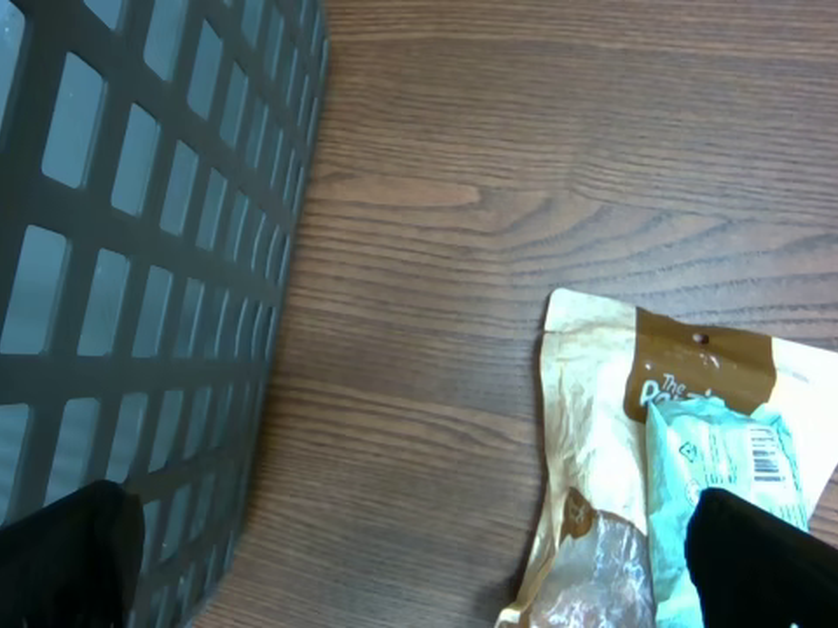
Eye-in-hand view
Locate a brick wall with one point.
Not found.
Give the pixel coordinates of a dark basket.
(70, 262)
